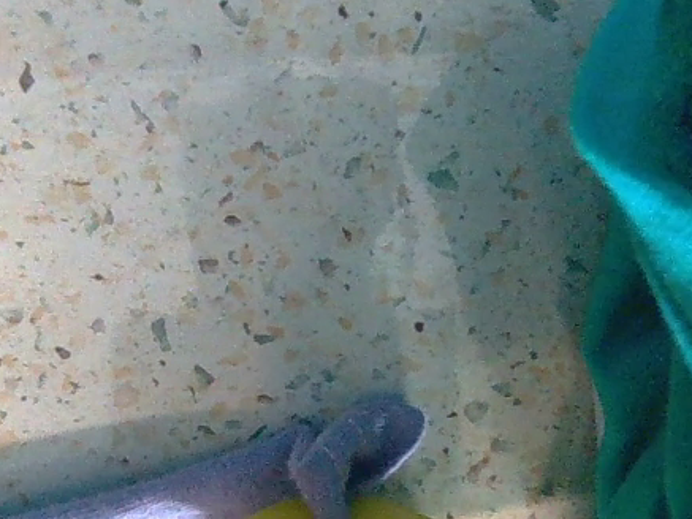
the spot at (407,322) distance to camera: 0.089 m
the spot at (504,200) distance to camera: 0.088 m
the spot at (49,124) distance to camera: 0.081 m
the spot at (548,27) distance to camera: 0.085 m
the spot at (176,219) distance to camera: 0.084 m
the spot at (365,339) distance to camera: 0.089 m
